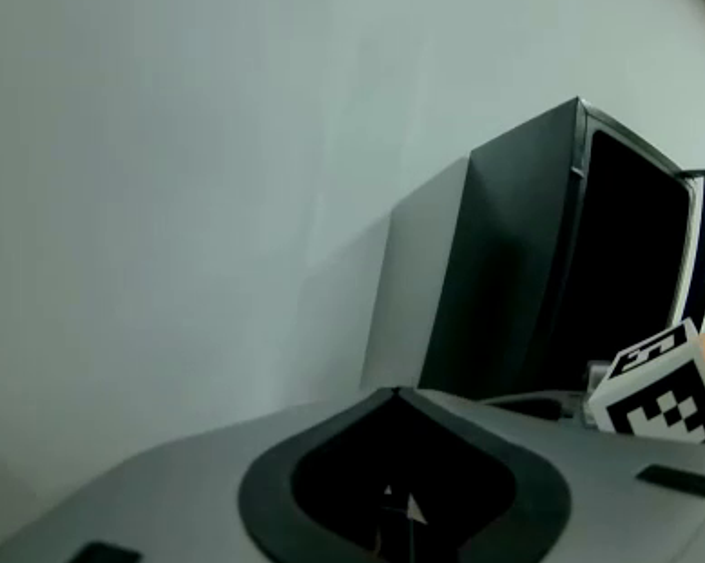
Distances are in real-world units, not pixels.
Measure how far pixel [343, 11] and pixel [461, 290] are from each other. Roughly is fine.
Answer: 0.67 meters
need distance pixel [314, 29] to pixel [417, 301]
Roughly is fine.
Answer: 0.67 meters
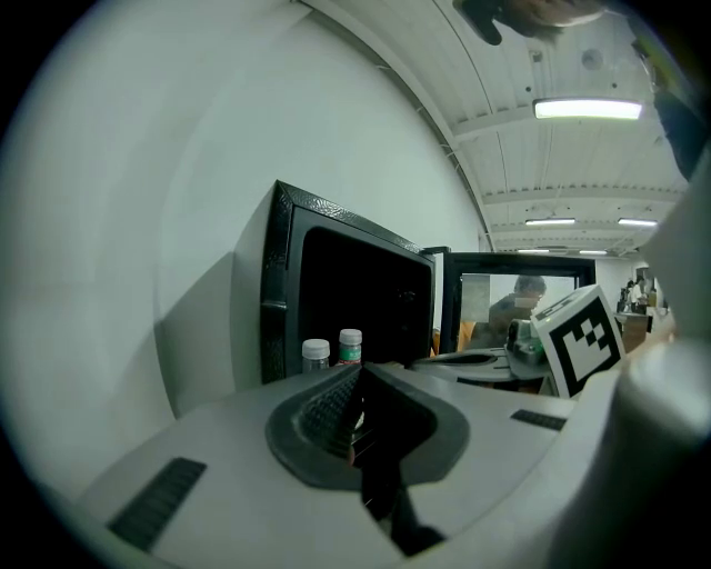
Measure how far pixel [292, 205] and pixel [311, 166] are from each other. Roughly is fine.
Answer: 0.52 meters
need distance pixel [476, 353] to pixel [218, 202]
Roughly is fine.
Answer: 0.60 meters
